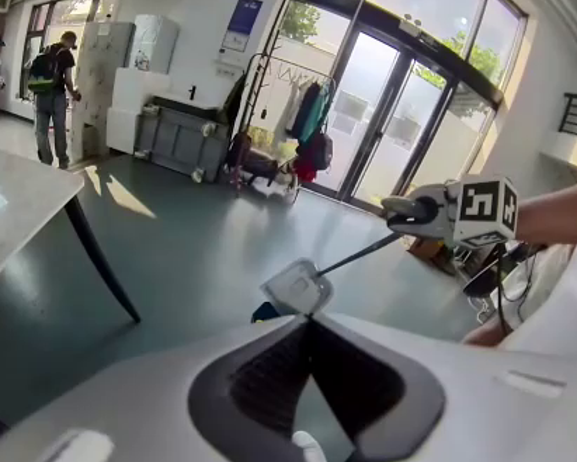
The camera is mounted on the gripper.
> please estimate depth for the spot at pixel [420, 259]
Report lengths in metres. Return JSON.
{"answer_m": 2.42}
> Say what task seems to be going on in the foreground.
A hand-held gripper with a marker cube is holding a thin-handled tool with a pale, flat head, seemingly to use or pass it.
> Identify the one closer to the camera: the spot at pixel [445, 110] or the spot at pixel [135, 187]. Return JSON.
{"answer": "spot at pixel [135, 187]"}
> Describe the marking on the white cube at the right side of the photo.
It has bold black-and-white square patterns, like fiducial markers, on its faces.
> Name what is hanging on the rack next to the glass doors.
Clothes and bags
